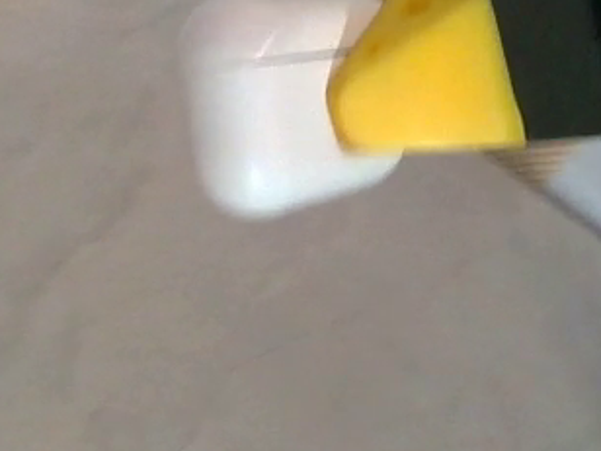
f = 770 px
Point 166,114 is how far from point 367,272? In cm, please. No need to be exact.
20
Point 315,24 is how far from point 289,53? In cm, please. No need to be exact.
1
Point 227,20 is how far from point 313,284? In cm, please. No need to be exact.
41
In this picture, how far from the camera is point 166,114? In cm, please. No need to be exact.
60
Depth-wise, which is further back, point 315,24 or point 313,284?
point 313,284
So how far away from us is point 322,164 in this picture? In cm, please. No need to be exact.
15
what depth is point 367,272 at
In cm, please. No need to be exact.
57
